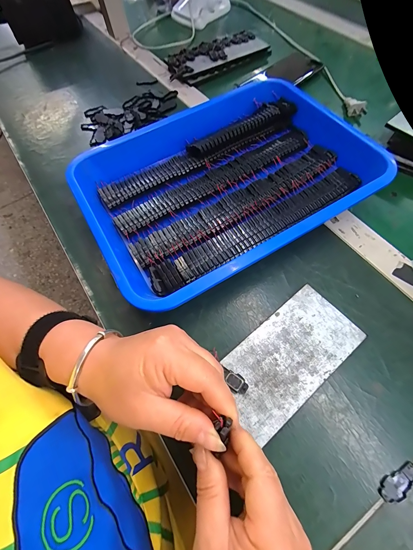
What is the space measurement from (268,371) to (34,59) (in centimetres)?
81.0

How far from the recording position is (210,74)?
0.50 meters

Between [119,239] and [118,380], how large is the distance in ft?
0.66

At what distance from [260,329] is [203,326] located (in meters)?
0.06

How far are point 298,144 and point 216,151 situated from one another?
12.1 cm

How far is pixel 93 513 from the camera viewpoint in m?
0.18

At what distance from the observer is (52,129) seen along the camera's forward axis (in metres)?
0.46

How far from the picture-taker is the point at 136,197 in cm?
36.2

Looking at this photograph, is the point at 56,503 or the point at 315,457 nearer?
the point at 56,503

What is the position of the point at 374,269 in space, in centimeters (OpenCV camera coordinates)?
(19.9, -0.6, 31.0)

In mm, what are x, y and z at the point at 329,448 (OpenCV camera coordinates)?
(109, 155, 232)

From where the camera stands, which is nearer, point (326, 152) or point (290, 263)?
point (290, 263)

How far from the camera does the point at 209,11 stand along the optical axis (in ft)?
2.00

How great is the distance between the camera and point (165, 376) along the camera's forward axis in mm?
168

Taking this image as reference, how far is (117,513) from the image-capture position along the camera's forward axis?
196mm

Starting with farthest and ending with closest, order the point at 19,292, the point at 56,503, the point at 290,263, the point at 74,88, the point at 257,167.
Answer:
1. the point at 74,88
2. the point at 257,167
3. the point at 290,263
4. the point at 19,292
5. the point at 56,503

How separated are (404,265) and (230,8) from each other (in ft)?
2.41

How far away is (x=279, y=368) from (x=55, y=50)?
81.1 centimetres

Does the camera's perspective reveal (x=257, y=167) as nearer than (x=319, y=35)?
Yes

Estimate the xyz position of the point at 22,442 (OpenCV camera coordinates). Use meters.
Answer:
(-0.123, 0.112, 0.175)

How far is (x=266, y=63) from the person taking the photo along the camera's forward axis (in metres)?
0.53

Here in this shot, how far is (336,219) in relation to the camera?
338 mm

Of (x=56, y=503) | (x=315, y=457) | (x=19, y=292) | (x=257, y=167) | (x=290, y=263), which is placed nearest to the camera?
(x=56, y=503)
